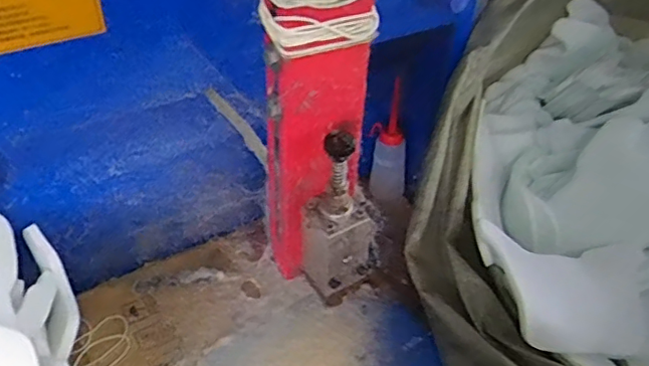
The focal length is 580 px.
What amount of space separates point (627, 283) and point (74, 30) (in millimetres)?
659

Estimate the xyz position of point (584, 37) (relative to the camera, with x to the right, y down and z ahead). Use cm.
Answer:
(40.4, -22.6, 90.2)

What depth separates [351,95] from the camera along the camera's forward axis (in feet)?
1.172

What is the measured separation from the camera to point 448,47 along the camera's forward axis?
2.203 ft

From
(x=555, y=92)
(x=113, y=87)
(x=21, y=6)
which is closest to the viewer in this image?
(x=21, y=6)

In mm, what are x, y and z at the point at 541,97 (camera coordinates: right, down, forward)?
(338, -134, 905)

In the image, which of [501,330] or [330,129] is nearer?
[330,129]

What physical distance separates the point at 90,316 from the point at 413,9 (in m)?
0.515

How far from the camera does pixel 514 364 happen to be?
0.602 metres

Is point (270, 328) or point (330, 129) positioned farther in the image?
point (270, 328)

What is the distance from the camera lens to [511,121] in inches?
33.54

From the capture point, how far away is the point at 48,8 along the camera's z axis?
16.33 inches

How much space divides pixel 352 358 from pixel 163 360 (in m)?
0.212

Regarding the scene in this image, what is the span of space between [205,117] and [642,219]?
55.3 centimetres

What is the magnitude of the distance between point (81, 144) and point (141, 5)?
0.212 meters

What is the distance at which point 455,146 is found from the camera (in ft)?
2.267

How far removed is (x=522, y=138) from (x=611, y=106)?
121 mm

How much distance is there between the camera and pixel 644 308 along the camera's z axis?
695mm

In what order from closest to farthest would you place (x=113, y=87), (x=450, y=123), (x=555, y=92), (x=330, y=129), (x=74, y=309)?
1. (x=330, y=129)
2. (x=113, y=87)
3. (x=74, y=309)
4. (x=450, y=123)
5. (x=555, y=92)

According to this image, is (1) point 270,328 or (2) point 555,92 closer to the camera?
(1) point 270,328

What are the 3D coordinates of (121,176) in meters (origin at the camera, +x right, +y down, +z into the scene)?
(-0.230, -0.007, 0.656)

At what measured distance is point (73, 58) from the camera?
44.5 cm

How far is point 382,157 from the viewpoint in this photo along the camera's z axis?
2.703ft
